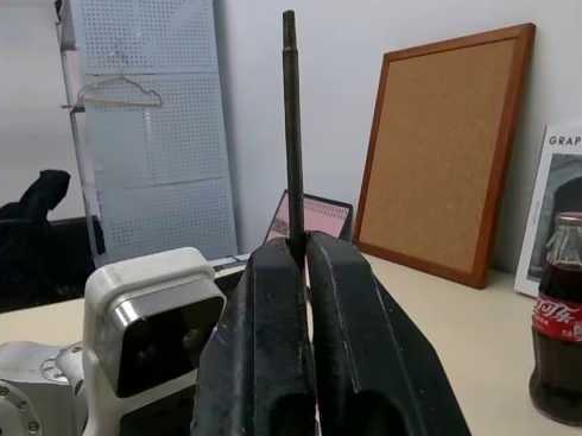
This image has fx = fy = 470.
<question>Quick one: depth of point column 90, row 65? Use metres.</question>
<answer>1.336m.</answer>
<question>Verify: point column 422, row 231 has smaller depth from the camera than point column 225, row 144.</question>
<answer>Yes.</answer>
<question>Identify whichever of point column 367, row 318 and point column 573, row 341 lies farther from the camera.</question>
<answer>Point column 573, row 341.</answer>
<question>What depth does the camera see point column 228, row 144 at? Use metres.</question>
<answer>1.559m.</answer>
<question>i need the depth for point column 448, row 169
Use metres.</question>
<answer>0.754m.</answer>
<question>If you stretched a string from point column 90, row 65 straight to point column 228, row 144, how long would it be? Use metres.</question>
<answer>0.491m.</answer>
<question>Measure the straight-line distance from point column 573, row 341 to point column 367, row 318. Use metres.</question>
<answer>0.397m.</answer>
